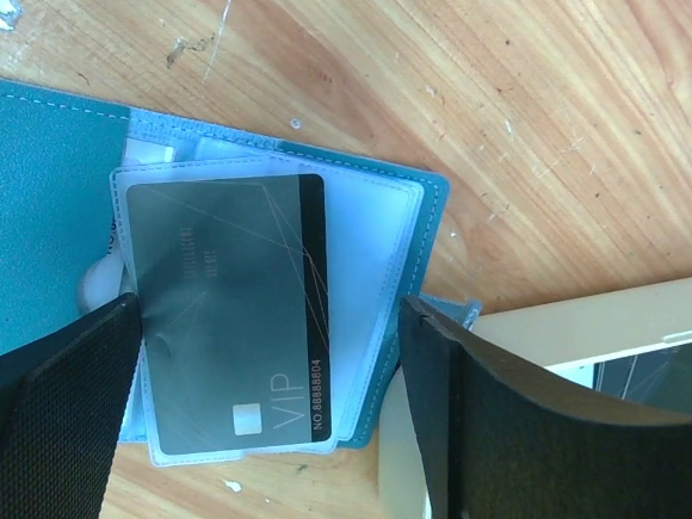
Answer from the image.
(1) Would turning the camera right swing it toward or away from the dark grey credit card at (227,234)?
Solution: Away from.
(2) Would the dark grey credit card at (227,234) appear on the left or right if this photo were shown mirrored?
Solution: Right.
